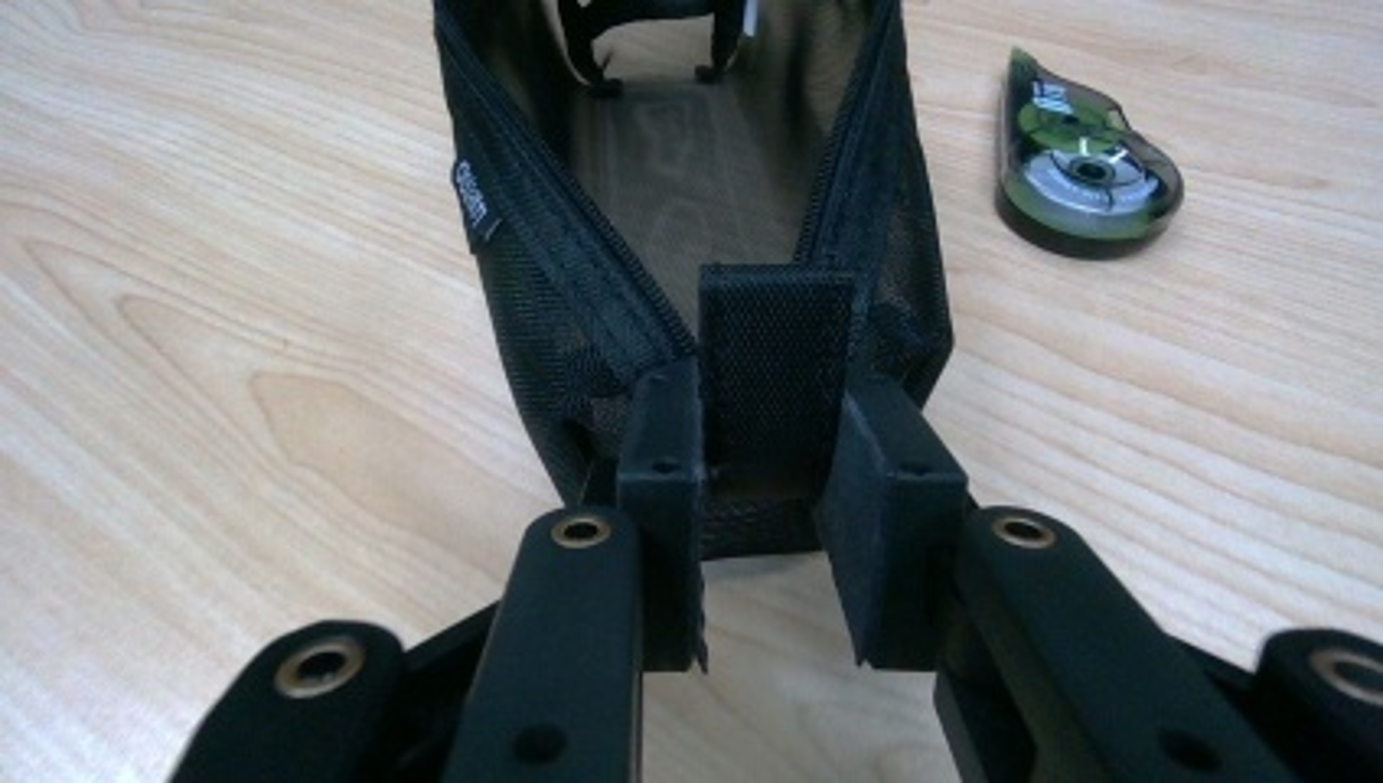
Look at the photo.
To switch this shot from landscape to portrait, suppose you rotate it a quarter turn to the right, clockwise. Would the black pouch then sit below or above the green correction tape dispenser? above
On the horizontal interval spanning the centers of the black pouch and the green correction tape dispenser, which end, right or left, is the green correction tape dispenser at? right
